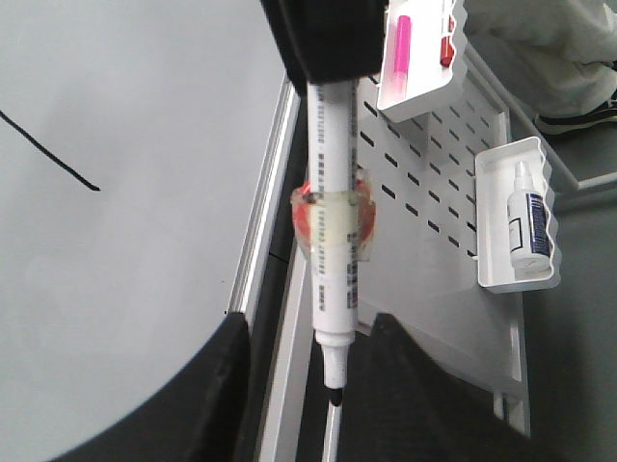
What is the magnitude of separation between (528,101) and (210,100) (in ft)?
3.206

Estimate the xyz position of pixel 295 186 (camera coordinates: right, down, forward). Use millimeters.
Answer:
(-11, -21, 387)

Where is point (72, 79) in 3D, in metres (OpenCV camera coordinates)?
(-0.134, -0.075, 0.272)

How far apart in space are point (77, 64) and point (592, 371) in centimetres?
99.9

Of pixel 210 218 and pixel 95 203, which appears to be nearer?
pixel 95 203

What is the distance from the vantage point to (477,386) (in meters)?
0.535

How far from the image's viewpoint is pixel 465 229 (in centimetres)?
59.9

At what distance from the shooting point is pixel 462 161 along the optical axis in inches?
25.38

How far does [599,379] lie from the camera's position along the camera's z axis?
89.5 cm

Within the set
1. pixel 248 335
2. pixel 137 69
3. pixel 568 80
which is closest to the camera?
pixel 248 335

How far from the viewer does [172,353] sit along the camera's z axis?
27.4 cm

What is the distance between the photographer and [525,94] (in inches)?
42.97

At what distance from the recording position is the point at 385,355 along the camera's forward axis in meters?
0.093

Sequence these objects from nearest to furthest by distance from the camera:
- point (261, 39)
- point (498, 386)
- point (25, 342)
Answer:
point (25, 342) → point (261, 39) → point (498, 386)

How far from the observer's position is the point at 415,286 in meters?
0.479

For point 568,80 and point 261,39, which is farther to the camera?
point 568,80

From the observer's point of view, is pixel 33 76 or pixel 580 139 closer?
pixel 33 76

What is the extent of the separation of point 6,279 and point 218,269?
118 mm

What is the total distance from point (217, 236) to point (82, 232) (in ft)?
0.279

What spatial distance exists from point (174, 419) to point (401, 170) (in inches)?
18.62

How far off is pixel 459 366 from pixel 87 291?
15.24 inches

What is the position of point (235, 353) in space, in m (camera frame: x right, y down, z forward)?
(-0.014, 0.027, 0.091)

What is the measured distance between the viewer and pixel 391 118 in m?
0.520
